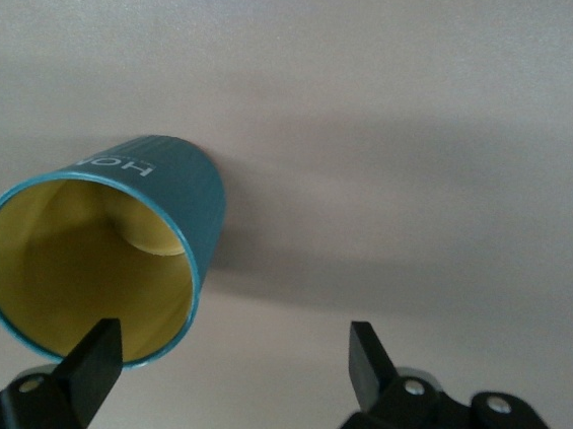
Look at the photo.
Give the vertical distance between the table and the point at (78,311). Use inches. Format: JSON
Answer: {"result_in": 2.6}
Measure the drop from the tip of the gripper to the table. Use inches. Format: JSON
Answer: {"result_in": 3.2}
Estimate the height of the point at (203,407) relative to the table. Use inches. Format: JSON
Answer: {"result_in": 0.0}
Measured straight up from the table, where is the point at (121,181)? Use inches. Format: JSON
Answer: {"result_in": 3.7}
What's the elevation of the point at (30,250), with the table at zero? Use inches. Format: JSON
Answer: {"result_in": 2.7}
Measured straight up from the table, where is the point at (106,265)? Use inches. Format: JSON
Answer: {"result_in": 1.1}
